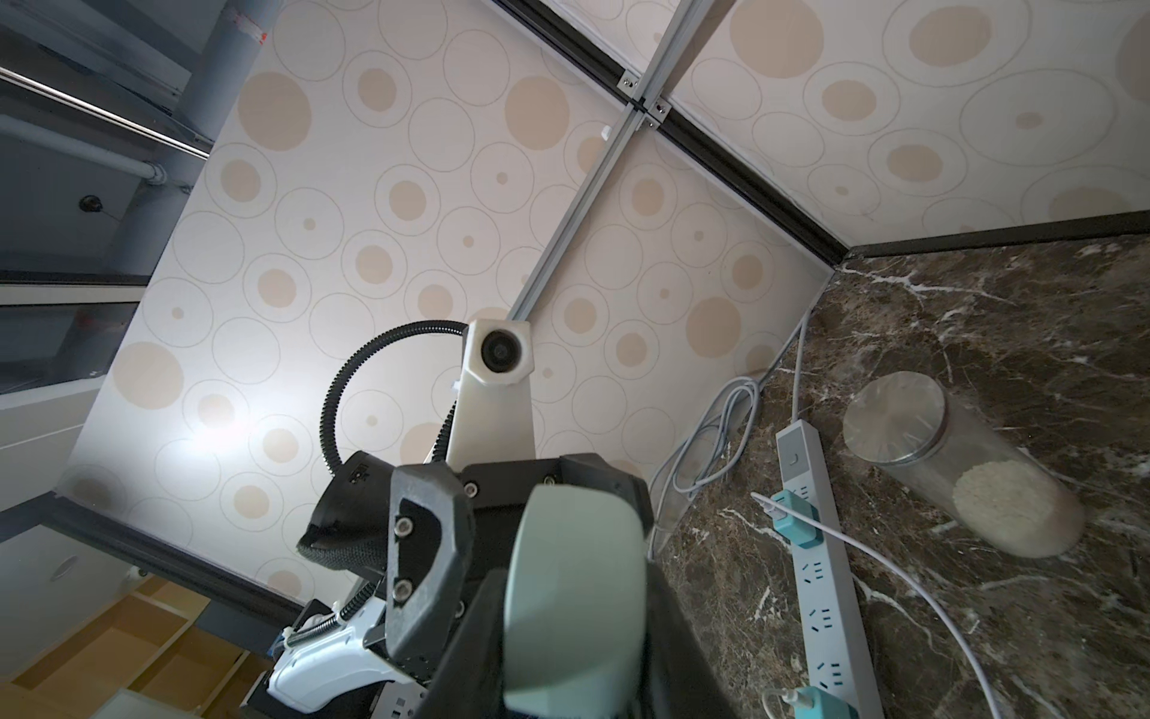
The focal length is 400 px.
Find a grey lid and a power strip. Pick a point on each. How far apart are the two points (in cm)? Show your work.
Grey lid: pixel (896, 415), depth ≈ 28.3 cm
Power strip: pixel (840, 670), depth ≈ 34.9 cm
Difference in the image plane ≈ 21.6 cm
Depth difference = 34.9 - 28.3 = 6.6 cm
Straight-line distance = √(difference in the image plane² + depth difference²) = √(21.6² + 6.6²) = 22.6 cm
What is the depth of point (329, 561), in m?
0.23
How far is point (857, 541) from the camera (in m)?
0.42
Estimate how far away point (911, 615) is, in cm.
34.9
